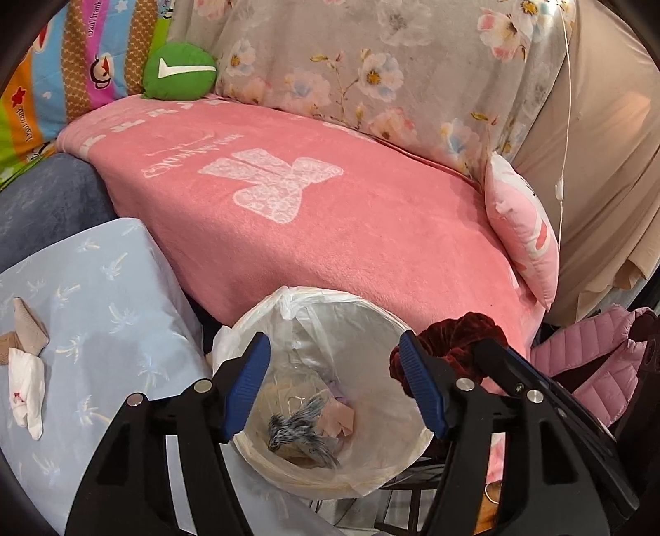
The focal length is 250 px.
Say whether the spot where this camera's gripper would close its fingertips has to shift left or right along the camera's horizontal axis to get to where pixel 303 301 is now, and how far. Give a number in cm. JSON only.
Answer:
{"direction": "left", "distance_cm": 3.9}

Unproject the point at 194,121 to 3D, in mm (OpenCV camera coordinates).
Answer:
(-413, -434, 564)

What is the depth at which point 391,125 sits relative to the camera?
2.478 feet

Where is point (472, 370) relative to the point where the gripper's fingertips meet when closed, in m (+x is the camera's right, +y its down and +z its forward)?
(0.080, 0.024, -0.007)

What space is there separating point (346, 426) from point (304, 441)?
3.66 inches

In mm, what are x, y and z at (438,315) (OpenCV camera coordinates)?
(141, 63, 323)

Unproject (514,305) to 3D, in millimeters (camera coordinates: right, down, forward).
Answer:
(342, 70, 395)

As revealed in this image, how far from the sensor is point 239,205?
1.138ft

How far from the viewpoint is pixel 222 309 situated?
423 millimetres

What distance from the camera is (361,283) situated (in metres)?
0.327

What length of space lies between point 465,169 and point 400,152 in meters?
0.241

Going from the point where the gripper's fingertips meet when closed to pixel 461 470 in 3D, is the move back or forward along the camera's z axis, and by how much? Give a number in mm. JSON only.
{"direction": "back", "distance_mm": 88}

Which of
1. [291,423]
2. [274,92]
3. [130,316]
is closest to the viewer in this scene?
[130,316]

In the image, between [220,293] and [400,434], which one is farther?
[220,293]

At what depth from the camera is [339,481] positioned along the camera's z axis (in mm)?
169

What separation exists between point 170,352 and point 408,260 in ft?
1.142

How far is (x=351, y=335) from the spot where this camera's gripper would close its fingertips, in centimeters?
24.6

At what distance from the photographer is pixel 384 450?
0.250 m

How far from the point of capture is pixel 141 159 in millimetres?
367

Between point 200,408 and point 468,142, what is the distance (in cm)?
93.1

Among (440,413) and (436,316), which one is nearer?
(440,413)

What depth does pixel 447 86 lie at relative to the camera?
0.586 m

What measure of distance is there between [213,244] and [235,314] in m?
0.132

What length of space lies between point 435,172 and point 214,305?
28.75 inches

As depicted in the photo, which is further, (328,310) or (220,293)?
(220,293)

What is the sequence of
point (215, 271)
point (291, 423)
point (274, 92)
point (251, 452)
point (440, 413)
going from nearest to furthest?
point (440, 413)
point (251, 452)
point (291, 423)
point (215, 271)
point (274, 92)

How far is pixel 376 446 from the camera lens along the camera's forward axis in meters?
0.287
